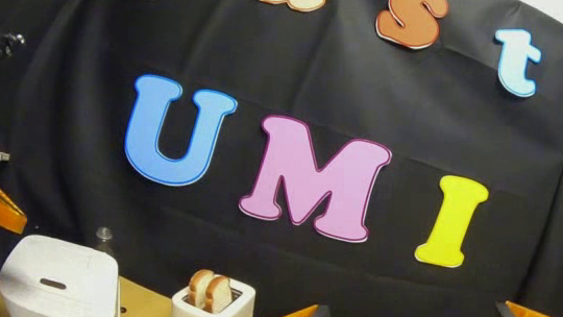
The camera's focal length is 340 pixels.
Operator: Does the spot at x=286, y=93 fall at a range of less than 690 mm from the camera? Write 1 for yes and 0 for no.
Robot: 0
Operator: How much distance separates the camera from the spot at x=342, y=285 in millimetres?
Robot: The camera is 880 mm from the spot at x=342, y=285.
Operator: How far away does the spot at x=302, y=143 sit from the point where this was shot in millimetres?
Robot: 919 mm or so.
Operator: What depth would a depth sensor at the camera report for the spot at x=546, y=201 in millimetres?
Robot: Its depth is about 814 mm.
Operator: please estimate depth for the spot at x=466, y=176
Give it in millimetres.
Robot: It's 857 mm away.
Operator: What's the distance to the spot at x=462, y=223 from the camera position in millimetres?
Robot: 848 mm from the camera.
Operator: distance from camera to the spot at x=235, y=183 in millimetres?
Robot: Approximately 940 mm.
